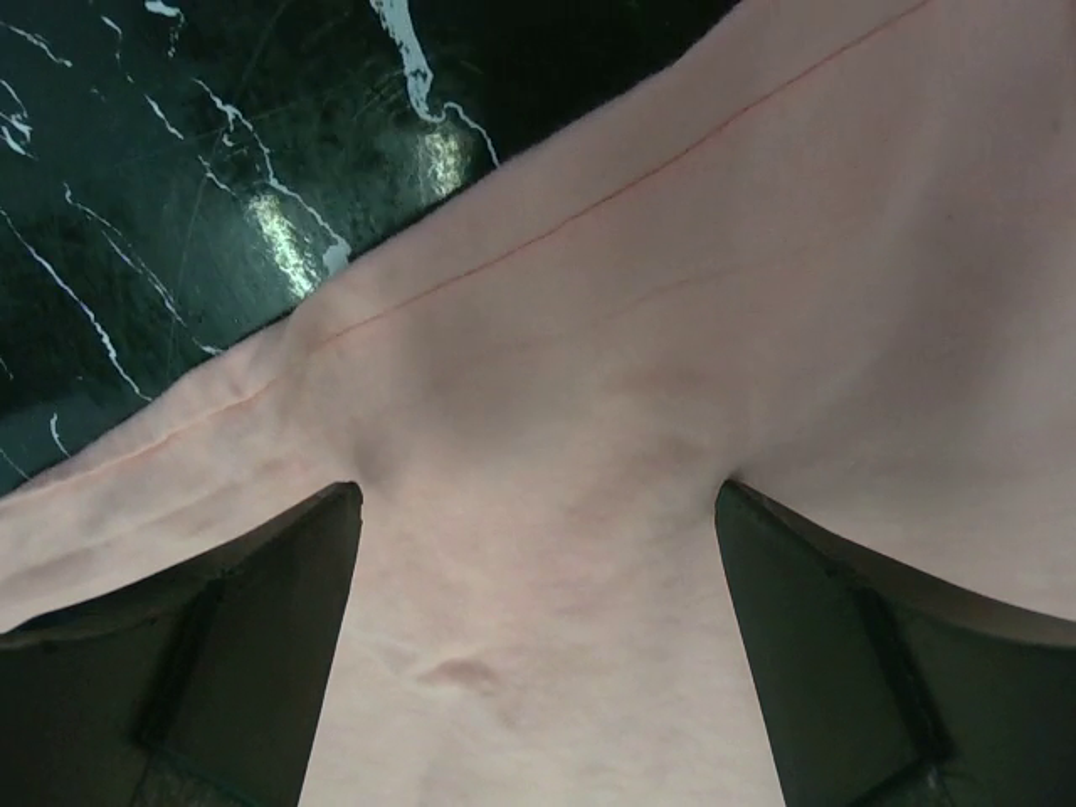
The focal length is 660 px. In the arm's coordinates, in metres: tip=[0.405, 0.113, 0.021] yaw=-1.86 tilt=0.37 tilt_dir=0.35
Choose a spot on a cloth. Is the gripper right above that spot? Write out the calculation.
Cloth: pixel (782, 273)
Spot straight below the gripper: (545, 472)
Gap right in the image ~ 0.044 m
Gap up in the image ~ 0.054 m
Image right, in the arm's axes = (cos(yaw), sin(yaw)) = (cos(-1.86), sin(-1.86)) = (-0.285, -0.958)
Image up, in the arm's axes = (-sin(yaw), cos(yaw)) = (0.958, -0.285)
Move = gap right * image right + gap up * image up = 0.044 * (-0.285, -0.958) + 0.054 * (0.958, -0.285) = (0.039, -0.058) m
Goal = tip + move = (0.405, 0.113) + (0.039, -0.058) = (0.444, 0.055) m
Length of the move = sqrt(0.039**2 + (-0.058)**2) = 0.070 m
Lined up (within 0.02 m)? 0.070 >= 0.02, so no
